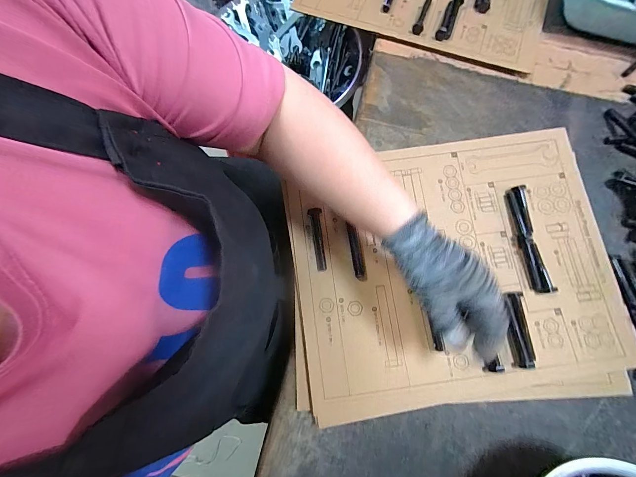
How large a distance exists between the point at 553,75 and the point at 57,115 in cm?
58.5

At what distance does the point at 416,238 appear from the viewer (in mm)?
237

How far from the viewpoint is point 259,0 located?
0.628 metres

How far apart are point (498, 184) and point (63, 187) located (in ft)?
1.395

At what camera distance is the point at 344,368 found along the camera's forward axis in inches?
12.43

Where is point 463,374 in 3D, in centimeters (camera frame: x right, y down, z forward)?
(16.4, 15.2, 31.5)

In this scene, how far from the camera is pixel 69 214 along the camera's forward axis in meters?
0.136

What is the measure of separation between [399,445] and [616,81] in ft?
1.925

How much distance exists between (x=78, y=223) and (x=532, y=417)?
45.6 cm

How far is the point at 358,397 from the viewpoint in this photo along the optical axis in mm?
306

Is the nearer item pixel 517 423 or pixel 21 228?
pixel 21 228

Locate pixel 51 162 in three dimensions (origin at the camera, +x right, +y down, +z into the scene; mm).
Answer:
(-119, -34, 125)

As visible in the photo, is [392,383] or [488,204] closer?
[392,383]

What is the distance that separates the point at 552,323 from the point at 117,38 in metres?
0.469

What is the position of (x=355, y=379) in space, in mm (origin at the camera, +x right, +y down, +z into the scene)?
(42, 157, 312)

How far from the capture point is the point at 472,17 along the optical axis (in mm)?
437

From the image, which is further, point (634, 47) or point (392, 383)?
point (634, 47)

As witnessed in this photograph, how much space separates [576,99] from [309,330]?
1.652 ft

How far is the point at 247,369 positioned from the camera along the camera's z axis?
28.6 cm

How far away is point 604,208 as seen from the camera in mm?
371

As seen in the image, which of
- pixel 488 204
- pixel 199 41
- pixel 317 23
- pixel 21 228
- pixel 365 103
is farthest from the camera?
pixel 317 23

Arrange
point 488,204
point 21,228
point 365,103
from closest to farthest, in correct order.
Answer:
1. point 21,228
2. point 488,204
3. point 365,103

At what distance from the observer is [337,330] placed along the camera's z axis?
0.325 meters
